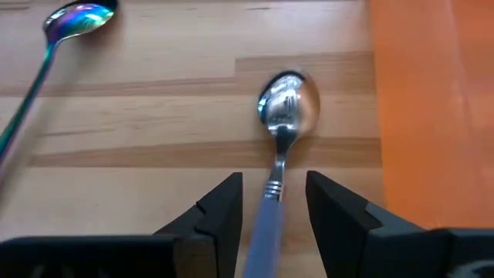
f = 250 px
Input: To measure how far the teal-handled spoon located at [81, 16] is from the gripper, holding the tape's zero end at the teal-handled spoon located at [81, 16], which way would the tape run as seen from the camera, right or left?
Output: Right.
Input: To push the teal-handled spoon located at [81, 16] aside, should the gripper travel along the left or right part of the frame?
Output: Left.
